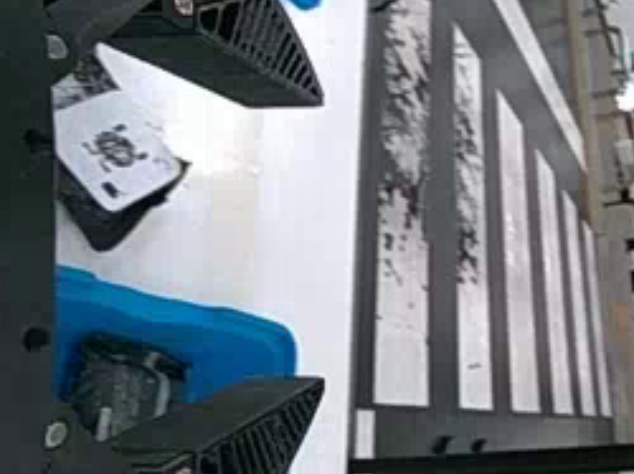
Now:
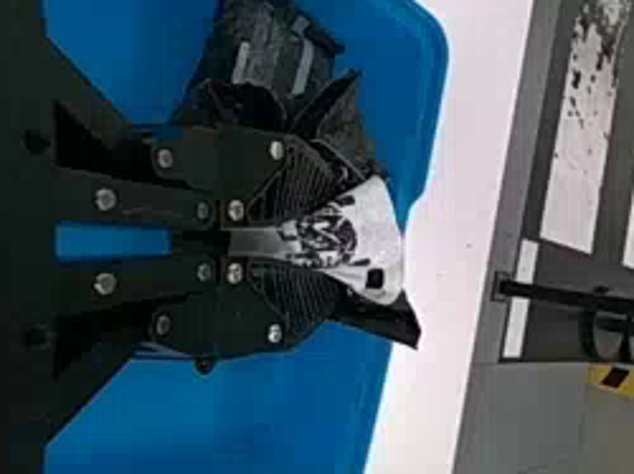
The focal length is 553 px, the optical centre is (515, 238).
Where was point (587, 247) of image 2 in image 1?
[422, 400]
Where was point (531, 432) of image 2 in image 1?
out of view
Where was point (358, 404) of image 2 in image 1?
out of view
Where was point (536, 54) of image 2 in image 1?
hidden
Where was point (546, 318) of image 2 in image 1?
out of view
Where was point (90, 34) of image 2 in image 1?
out of view
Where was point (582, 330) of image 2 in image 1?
out of view
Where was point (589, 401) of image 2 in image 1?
out of view
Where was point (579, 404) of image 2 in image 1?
out of view
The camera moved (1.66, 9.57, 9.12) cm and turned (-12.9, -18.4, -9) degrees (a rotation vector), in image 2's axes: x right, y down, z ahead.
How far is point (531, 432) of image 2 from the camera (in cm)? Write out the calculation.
Match in image 1: out of view, so can't triangulate
Depth ≈ 205.9 cm
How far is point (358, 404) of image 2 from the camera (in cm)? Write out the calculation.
Match in image 1: out of view, so can't triangulate
Depth ≈ 34.9 cm
